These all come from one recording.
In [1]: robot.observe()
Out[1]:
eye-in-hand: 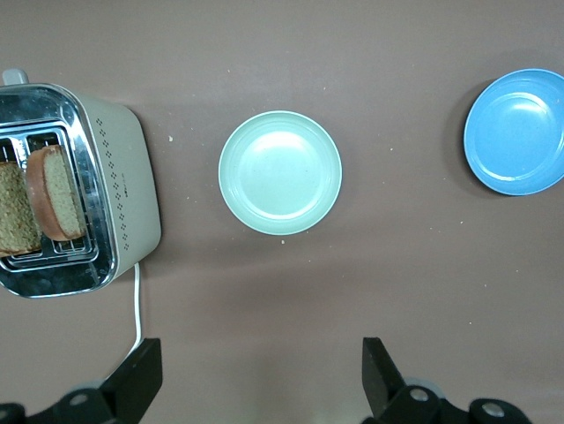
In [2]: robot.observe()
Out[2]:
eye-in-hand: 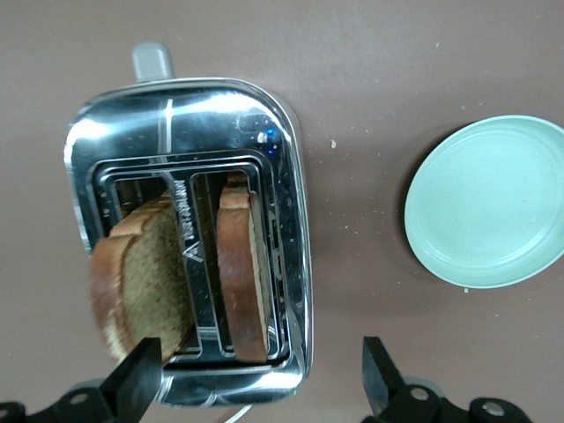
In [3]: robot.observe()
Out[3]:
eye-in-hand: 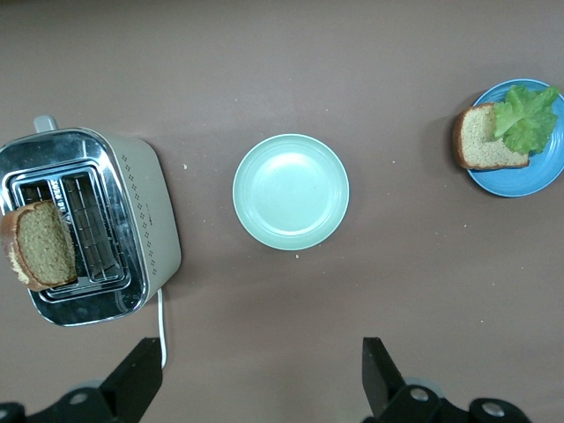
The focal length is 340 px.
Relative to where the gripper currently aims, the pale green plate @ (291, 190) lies 0.8 inches right and 2.6 inches up.
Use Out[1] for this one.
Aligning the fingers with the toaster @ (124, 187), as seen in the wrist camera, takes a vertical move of 3.0 inches up.
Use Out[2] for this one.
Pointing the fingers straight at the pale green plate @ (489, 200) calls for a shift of 9.6 inches right and 2.3 inches up.
